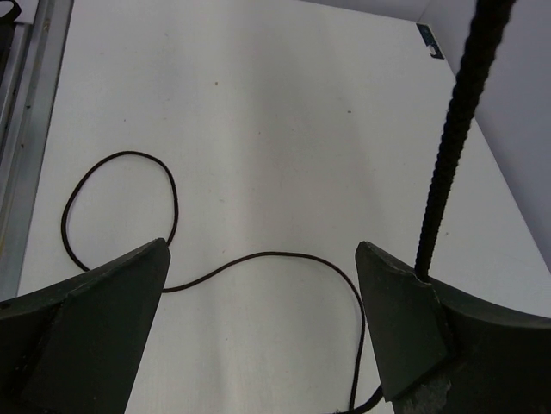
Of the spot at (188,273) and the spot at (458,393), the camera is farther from the spot at (188,273).
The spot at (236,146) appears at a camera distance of 47 centimetres.
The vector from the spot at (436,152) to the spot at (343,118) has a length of 17 centimetres.
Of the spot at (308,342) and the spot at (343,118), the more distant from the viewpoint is the spot at (343,118).
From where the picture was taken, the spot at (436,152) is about 57 centimetres away.
